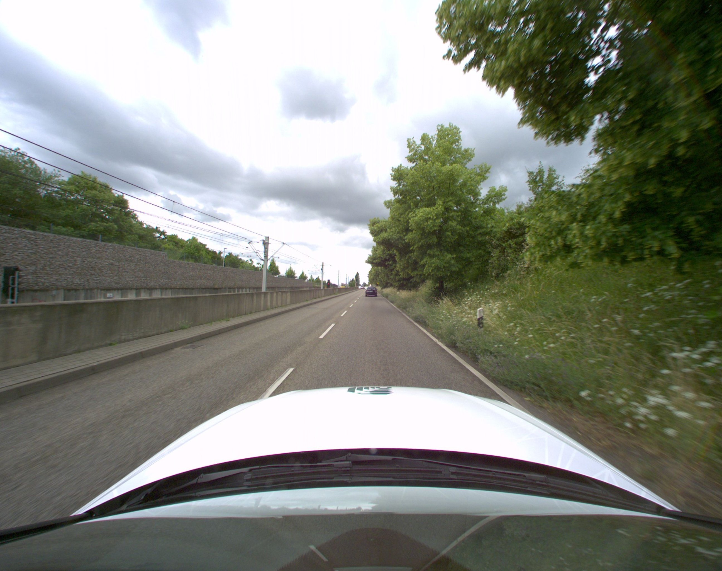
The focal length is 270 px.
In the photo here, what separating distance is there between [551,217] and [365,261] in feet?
87.4

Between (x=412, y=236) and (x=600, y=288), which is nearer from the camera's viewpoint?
(x=600, y=288)

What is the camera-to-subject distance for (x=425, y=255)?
16679mm

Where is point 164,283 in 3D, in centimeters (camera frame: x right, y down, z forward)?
(-1509, 0, 2022)

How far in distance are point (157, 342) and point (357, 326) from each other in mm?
5932

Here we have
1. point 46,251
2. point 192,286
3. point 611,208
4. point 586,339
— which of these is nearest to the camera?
point 611,208

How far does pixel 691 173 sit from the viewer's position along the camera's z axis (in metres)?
3.42

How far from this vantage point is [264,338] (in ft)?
26.2

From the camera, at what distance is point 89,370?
15.7 ft

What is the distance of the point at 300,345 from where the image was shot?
23.2 ft

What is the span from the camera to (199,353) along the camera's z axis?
6.26 metres

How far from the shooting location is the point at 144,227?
155ft

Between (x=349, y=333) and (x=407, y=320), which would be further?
(x=407, y=320)

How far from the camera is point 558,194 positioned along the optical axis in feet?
13.1

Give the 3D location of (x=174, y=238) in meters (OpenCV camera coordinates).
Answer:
(-46.16, -10.82, 65.05)

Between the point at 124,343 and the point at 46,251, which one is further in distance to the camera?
the point at 46,251

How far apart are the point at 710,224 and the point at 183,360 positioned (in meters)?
8.42

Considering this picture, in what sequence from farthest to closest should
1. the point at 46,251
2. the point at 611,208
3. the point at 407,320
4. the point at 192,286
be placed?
1. the point at 192,286
2. the point at 46,251
3. the point at 407,320
4. the point at 611,208

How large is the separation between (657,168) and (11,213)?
146ft

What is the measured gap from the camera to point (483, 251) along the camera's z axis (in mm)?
14524

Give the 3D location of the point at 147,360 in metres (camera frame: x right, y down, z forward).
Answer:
(-4.62, 1.60, 5.71)

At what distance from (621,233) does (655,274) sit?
452 centimetres

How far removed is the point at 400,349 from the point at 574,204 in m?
4.35
